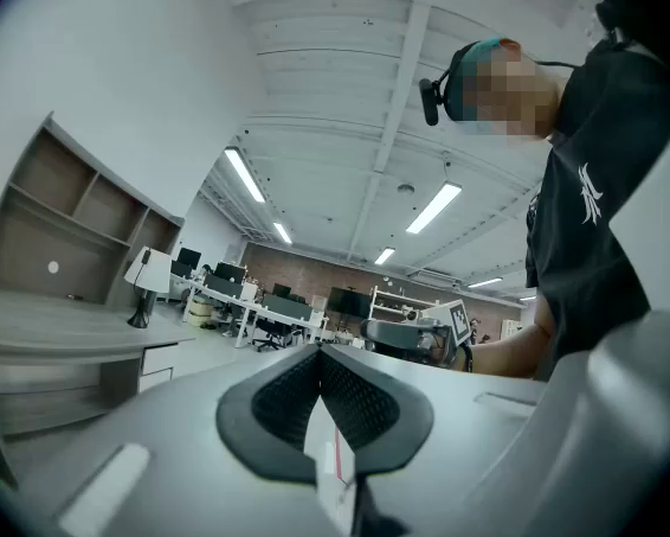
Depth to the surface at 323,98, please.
around 130.1 centimetres
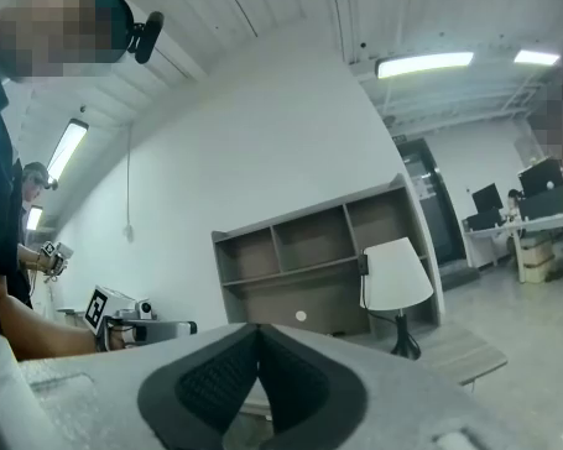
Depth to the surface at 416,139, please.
around 289.1 centimetres
